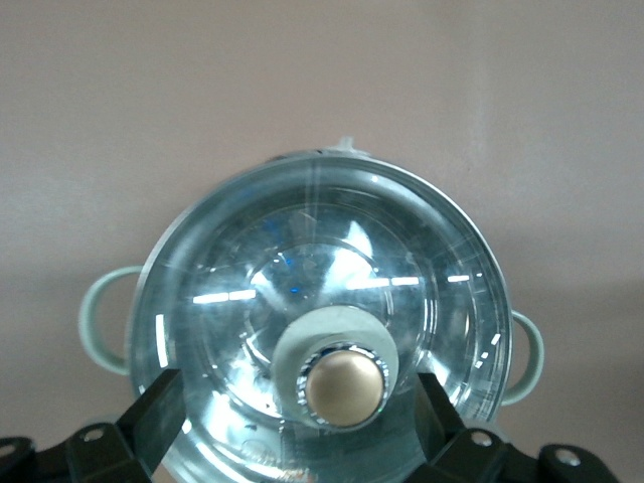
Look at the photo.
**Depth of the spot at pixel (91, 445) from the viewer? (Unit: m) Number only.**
0.099

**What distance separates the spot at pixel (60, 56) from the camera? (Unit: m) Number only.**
0.341

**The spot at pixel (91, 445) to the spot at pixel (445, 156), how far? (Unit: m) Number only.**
0.365

